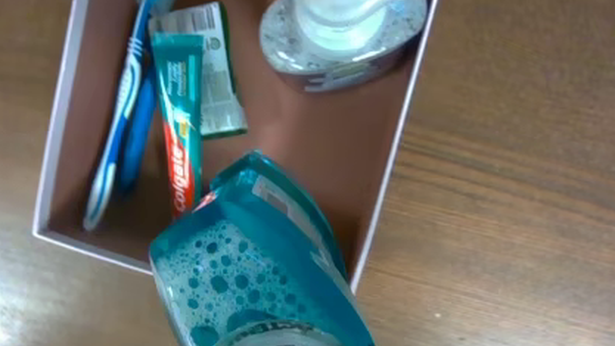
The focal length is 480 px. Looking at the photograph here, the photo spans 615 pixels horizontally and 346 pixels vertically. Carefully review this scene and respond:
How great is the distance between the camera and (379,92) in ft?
1.125

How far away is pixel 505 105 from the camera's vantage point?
339mm

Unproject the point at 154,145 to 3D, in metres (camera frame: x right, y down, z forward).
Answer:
(-0.115, -0.021, 0.350)

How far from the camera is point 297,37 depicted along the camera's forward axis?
0.784ft

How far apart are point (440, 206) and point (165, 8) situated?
0.230 m

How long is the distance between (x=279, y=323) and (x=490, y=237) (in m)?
0.288

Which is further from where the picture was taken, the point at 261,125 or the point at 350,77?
the point at 261,125

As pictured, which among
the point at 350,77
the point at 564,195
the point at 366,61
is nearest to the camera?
the point at 366,61

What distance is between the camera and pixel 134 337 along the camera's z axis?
0.366 metres

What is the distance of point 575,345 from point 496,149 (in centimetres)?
14.7

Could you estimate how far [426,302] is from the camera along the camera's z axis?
1.142 feet

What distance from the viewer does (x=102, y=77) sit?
30.7 centimetres

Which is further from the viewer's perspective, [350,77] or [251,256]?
[350,77]

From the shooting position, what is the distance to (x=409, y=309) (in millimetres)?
349

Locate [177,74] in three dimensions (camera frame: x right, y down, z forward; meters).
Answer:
(-0.081, -0.061, 0.297)

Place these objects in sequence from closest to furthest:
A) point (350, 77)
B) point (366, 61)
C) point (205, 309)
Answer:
point (205, 309) → point (366, 61) → point (350, 77)

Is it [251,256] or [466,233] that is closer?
[251,256]

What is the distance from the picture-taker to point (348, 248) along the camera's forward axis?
34.4cm

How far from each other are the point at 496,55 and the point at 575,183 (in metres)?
0.101

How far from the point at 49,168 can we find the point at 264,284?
0.740ft

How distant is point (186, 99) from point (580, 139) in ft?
0.851

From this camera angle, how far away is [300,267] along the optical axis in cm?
10.6

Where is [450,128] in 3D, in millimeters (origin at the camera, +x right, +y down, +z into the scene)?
(97, -30, 342)
